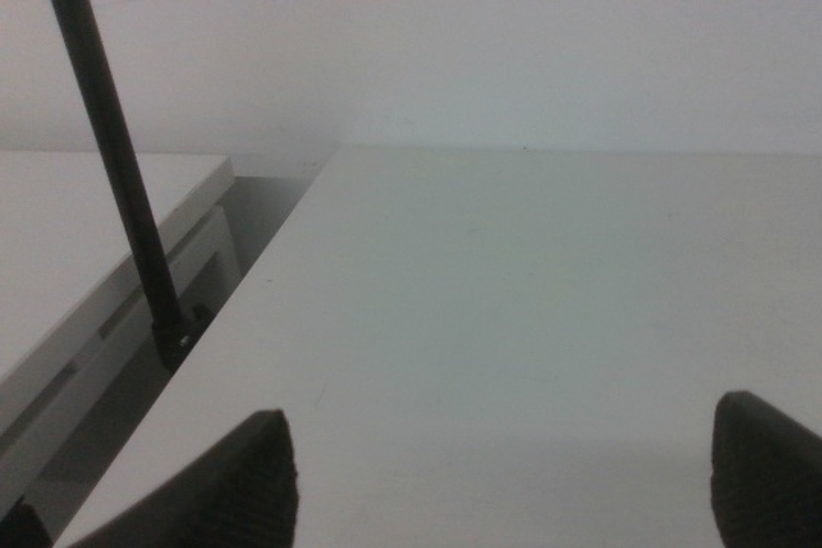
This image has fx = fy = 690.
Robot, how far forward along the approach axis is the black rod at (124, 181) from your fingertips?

32.7 cm.

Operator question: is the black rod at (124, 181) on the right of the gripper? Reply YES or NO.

NO.

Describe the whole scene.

A bare, pale tabletop fills most of the view and reaches back to a plain, light wall. On the left, across a gap, is another white surface, with a dark pole slanting up in front of it. Two dark, ridged gripper fingers show at the bottom left and bottom right.

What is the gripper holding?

Nothing.

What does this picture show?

It shows an empty white table against a pale wall, with a dark pole and another white surface to the left and two dark gripper fingers at the bottom.

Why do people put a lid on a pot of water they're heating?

A lid keeps the heat in, so the water boils sooner.

